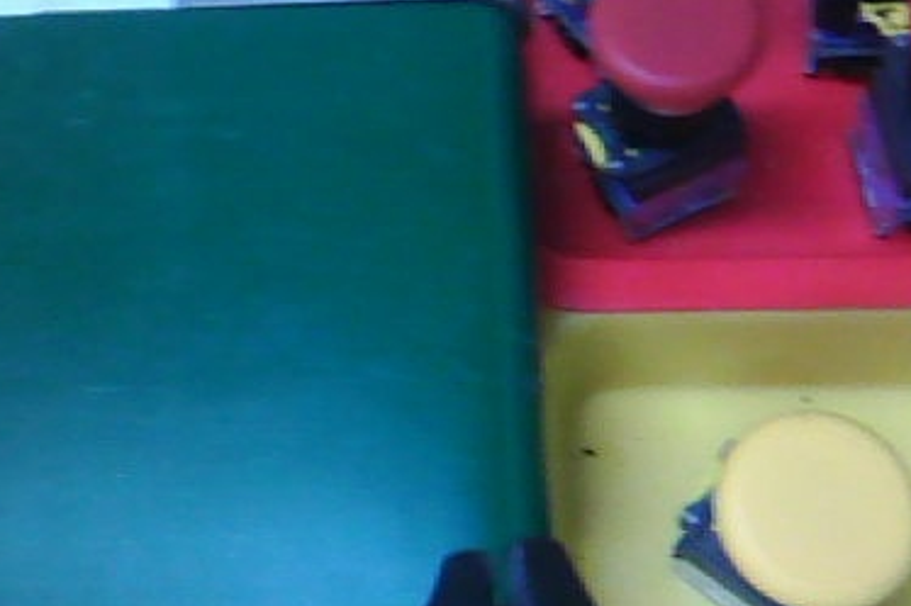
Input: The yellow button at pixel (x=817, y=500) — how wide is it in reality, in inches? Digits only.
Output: 1.5
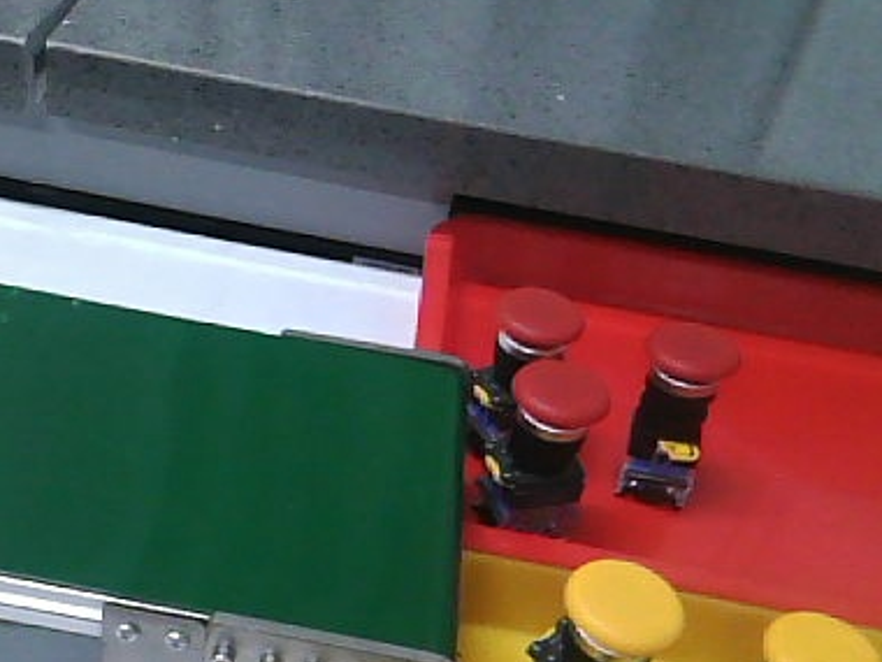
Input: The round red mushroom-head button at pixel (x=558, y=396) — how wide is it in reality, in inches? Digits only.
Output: 1.4
